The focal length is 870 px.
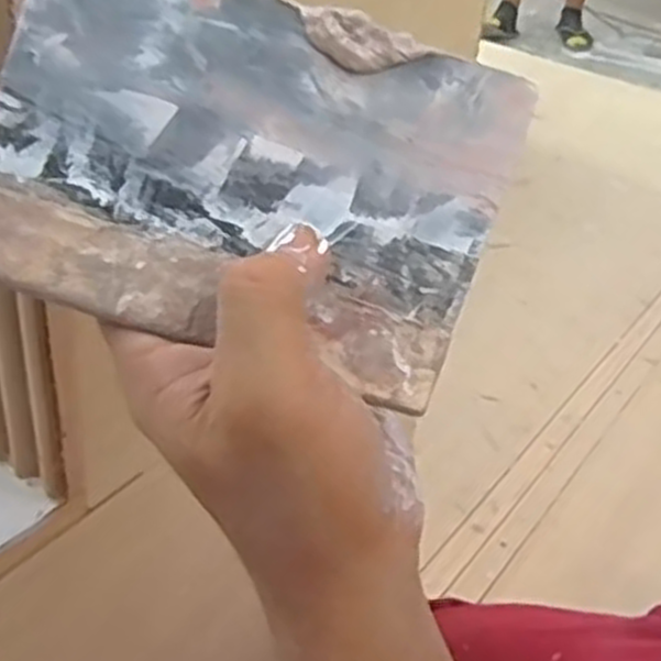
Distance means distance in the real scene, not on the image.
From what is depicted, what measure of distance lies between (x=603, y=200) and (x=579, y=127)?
311 millimetres

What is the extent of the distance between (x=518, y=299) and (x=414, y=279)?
44.94 inches

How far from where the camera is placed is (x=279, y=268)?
0.683 feet

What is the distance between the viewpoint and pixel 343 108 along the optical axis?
23.8cm

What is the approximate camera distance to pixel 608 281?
145.1 centimetres

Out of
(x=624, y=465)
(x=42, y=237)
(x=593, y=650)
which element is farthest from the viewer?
(x=624, y=465)

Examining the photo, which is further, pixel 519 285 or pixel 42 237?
pixel 519 285

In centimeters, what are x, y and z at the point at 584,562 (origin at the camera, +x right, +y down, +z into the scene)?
(27.0, 24.5, 92.6)

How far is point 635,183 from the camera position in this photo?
177.4 centimetres

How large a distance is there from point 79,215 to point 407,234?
3.41 inches

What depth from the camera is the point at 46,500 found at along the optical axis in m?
0.40

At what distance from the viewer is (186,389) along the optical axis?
0.713 ft

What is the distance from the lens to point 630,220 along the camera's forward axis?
1.66 m

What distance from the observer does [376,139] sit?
0.24 metres

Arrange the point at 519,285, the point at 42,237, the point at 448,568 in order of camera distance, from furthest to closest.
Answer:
the point at 519,285, the point at 448,568, the point at 42,237

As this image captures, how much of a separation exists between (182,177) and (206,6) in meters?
0.05

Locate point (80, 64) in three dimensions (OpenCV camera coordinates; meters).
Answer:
(-0.067, -0.072, 0.236)

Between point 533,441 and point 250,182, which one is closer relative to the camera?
point 250,182

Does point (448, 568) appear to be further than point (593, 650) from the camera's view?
Yes

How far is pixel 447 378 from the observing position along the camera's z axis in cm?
112.5

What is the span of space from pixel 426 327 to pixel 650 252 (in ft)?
4.71

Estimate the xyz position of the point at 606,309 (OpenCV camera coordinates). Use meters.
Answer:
(0.434, -0.034, 1.353)

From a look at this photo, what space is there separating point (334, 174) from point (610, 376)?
3.429 ft
